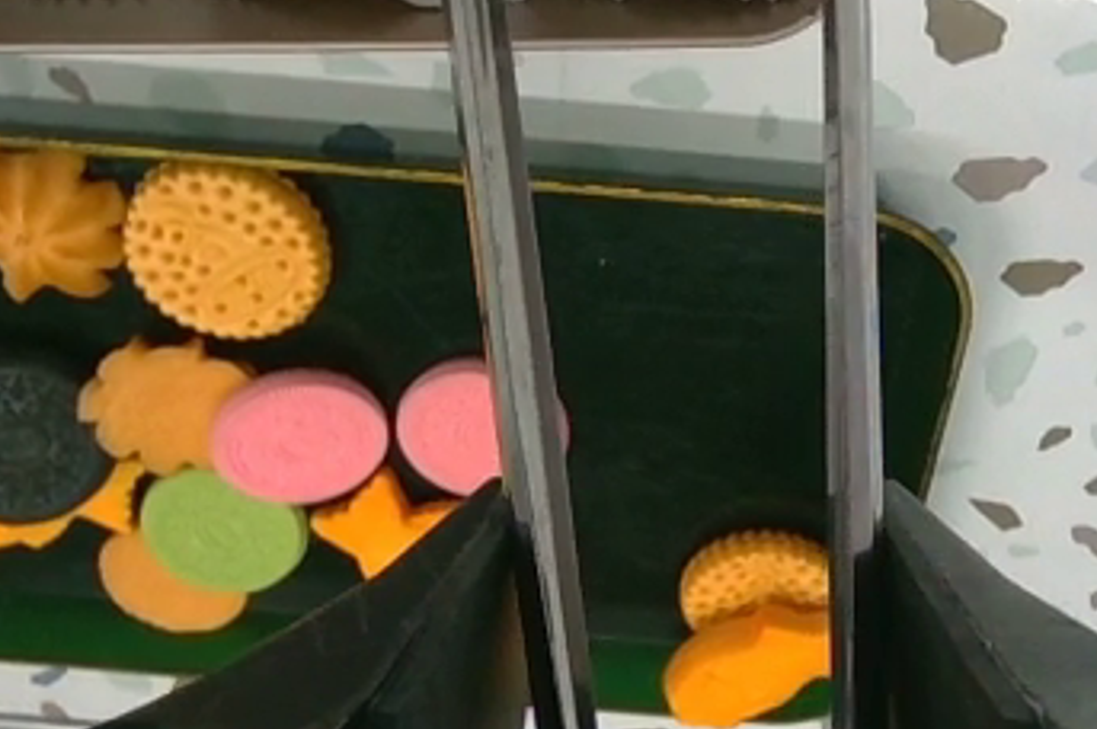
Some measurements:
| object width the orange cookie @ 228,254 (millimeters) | 48 |
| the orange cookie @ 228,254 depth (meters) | 0.294 |
